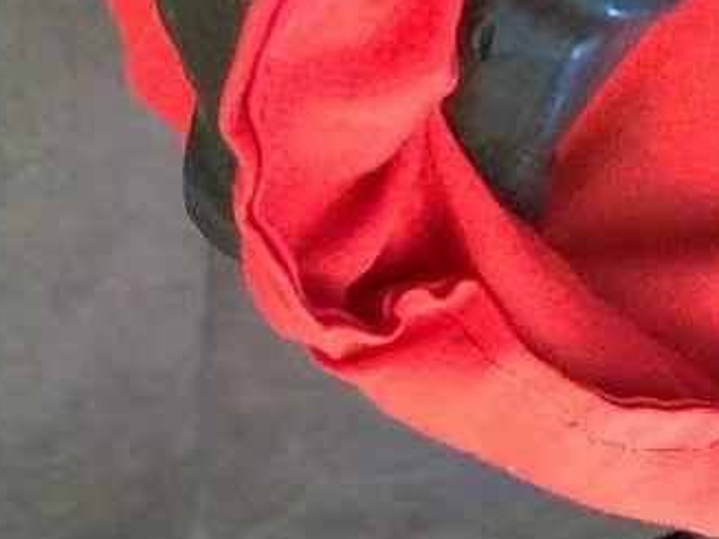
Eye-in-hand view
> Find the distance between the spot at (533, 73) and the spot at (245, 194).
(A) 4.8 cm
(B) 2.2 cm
B
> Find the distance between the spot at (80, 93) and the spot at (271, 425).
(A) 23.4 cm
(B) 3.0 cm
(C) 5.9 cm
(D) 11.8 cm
A
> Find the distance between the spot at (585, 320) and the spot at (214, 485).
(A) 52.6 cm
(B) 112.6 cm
A
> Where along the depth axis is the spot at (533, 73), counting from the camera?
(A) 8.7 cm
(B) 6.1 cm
B
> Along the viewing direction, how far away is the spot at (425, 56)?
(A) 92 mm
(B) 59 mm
B
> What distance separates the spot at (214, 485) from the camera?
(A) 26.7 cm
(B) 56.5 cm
B
